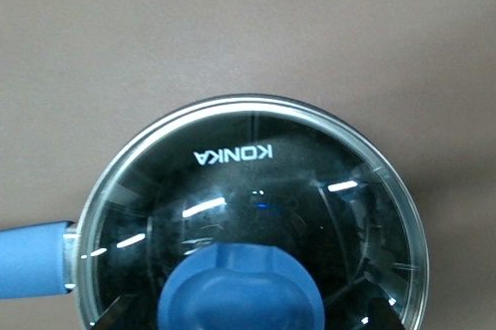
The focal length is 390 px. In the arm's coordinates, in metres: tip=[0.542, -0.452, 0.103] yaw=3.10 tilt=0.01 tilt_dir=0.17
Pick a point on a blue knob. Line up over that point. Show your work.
Blue knob: pixel (243, 310)
Going straight down, the gripper lands at: (255, 304)
Offset right in the picture ≈ -0.002 m
Offset up in the picture ≈ 0.011 m
Picture right, in the arm's axes = (cos(yaw), sin(yaw)) = (cos(3.10), sin(3.10)) = (-0.999, 0.042)
Picture up, in the arm's axes = (-sin(yaw), cos(yaw)) = (-0.042, -0.999)
Move = offset right · picture right + offset up · picture up = -0.002 · (-0.999, 0.042) + 0.011 · (-0.042, -0.999) = (0.002, -0.011) m
Goal = tip + move = (0.542, -0.452) + (0.002, -0.011) = (0.544, -0.463) m
Distance to move = √(0.002² + (-0.011)²) = 0.011 m
Lined up before the move (within 0.02 m)? 0.011 < 0.02, so yes
